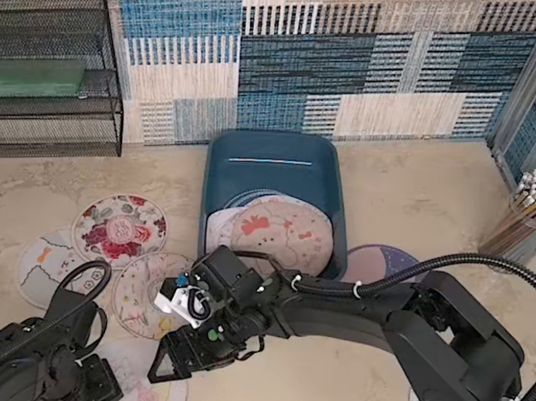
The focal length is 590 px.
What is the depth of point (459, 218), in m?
1.120
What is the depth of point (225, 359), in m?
0.848
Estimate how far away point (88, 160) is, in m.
1.226
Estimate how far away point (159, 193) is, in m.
1.159
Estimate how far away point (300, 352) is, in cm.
94.3
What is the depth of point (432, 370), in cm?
51.9
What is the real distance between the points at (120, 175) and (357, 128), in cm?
51.1
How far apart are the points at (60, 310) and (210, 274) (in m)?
0.203
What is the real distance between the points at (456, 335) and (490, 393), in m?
0.060
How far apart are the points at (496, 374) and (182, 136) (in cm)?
83.4
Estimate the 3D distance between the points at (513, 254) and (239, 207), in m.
0.481
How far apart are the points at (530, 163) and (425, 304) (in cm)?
77.0
